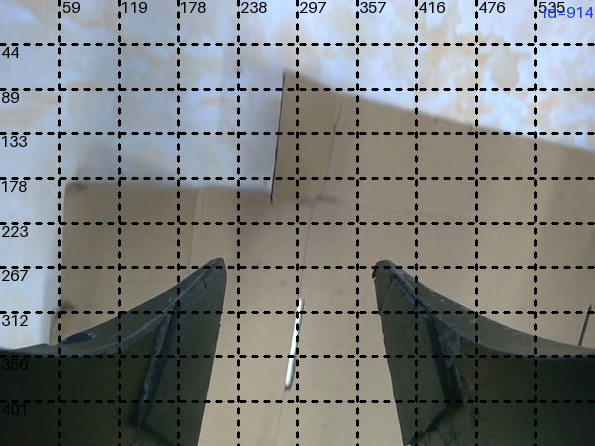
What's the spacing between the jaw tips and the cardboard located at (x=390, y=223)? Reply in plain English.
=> The cardboard located at (x=390, y=223) is 9.7 cm away.
